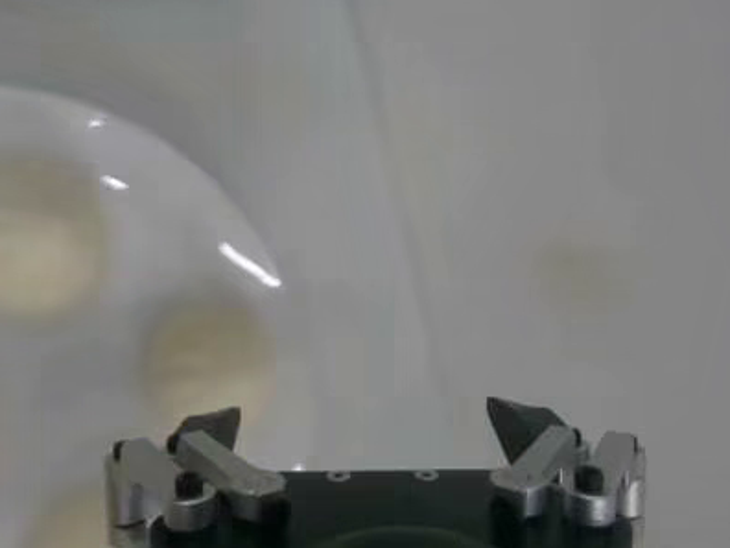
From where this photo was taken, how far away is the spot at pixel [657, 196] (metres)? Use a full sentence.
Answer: Looking through the camera, the spot at pixel [657, 196] is about 0.453m away.
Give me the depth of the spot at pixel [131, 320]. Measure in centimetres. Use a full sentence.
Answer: The camera is separated from the spot at pixel [131, 320] by 34.2cm.
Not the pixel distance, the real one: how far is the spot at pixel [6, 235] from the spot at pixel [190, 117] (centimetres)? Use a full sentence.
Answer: As the crow flies, the spot at pixel [6, 235] to the spot at pixel [190, 117] is 15.6cm.
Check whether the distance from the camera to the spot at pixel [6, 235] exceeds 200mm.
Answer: yes
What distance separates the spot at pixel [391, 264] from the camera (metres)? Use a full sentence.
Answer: From the lens, the spot at pixel [391, 264] is about 0.542m away.
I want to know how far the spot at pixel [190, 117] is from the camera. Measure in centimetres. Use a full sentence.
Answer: Measured from the camera, the spot at pixel [190, 117] is 41.3cm away.
